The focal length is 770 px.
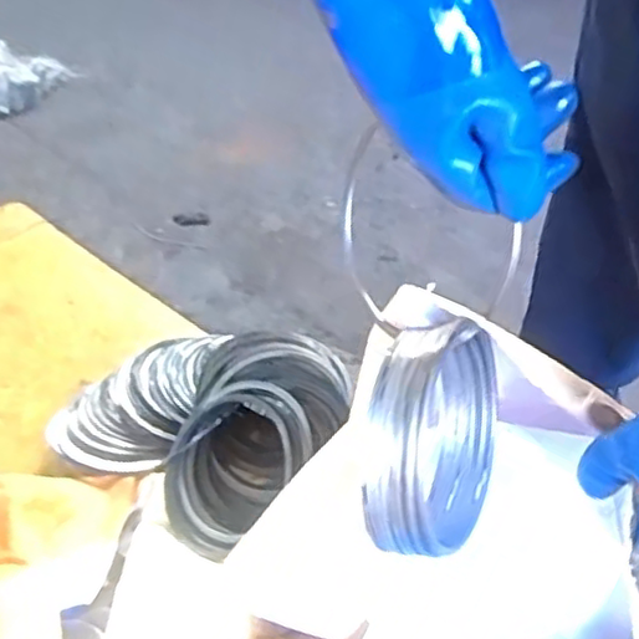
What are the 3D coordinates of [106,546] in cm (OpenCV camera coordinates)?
(-22.3, 24.0, 82.0)

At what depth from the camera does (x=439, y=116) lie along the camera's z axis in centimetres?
38.5

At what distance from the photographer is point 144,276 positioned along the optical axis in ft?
4.232

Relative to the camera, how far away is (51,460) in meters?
0.993

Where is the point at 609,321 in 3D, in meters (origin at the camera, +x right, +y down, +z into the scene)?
(0.275, 0.002, 0.705)

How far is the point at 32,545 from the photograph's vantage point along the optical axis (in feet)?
2.786

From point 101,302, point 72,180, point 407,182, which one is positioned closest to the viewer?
point 101,302

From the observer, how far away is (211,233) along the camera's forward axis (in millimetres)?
1364

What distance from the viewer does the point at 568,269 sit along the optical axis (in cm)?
68.5

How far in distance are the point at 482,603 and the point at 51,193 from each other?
127.4cm

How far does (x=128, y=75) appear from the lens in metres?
1.882

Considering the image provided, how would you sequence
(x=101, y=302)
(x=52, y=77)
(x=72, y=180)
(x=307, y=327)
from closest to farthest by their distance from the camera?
1. (x=307, y=327)
2. (x=101, y=302)
3. (x=72, y=180)
4. (x=52, y=77)

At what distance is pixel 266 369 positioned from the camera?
33.64 inches

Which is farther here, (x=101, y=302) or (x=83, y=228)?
(x=83, y=228)

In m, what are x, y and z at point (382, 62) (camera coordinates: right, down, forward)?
(0.032, -0.126, 0.388)

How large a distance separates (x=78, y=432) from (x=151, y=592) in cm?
29.4

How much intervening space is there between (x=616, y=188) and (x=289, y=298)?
652 mm

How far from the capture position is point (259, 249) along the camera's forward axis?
130.4 cm

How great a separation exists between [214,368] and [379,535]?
495 millimetres

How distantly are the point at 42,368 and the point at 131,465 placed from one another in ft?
1.004

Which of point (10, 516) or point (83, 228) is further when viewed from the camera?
point (83, 228)

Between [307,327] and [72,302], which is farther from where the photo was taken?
[72,302]

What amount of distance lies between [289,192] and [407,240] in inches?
11.18
